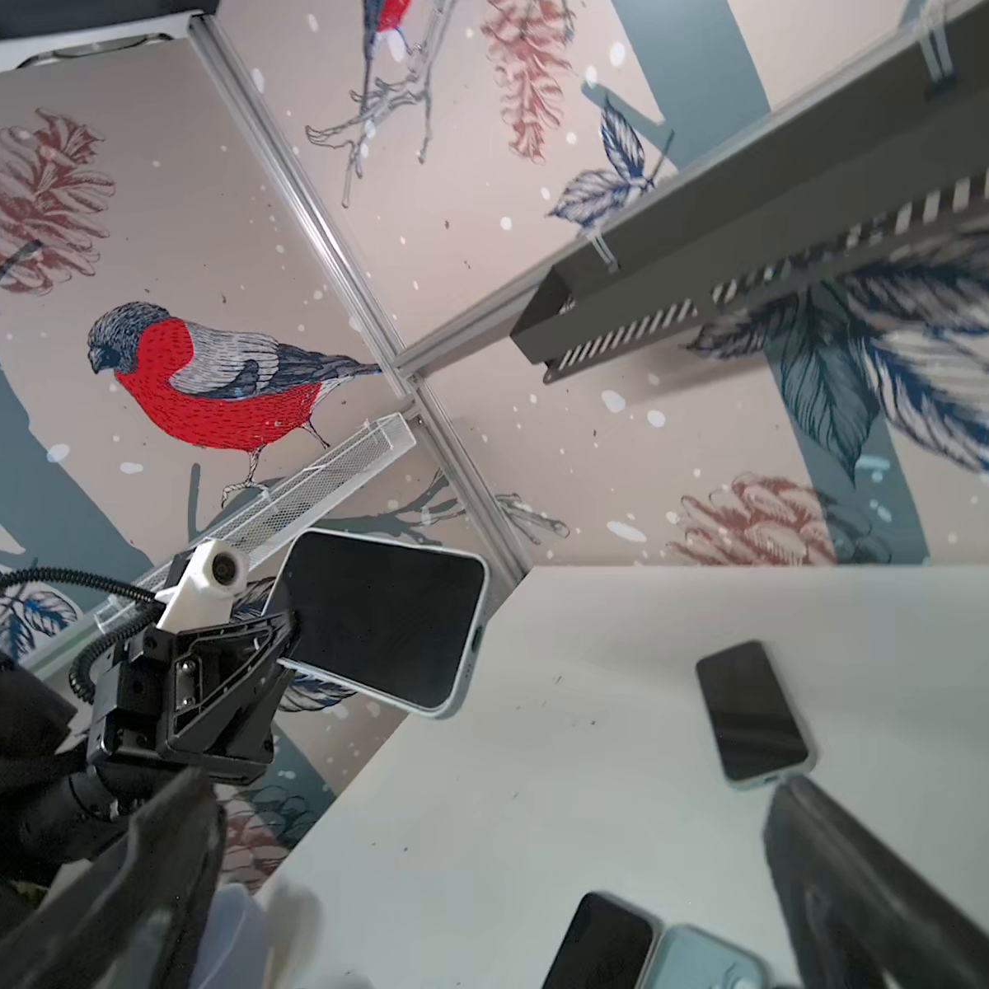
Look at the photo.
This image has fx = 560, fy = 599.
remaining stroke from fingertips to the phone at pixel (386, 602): 0.17 metres.
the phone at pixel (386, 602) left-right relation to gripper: Left.
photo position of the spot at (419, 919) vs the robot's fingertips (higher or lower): Lower.
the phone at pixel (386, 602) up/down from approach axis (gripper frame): Down by 0.09 metres.
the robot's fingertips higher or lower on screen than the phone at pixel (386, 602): Lower.
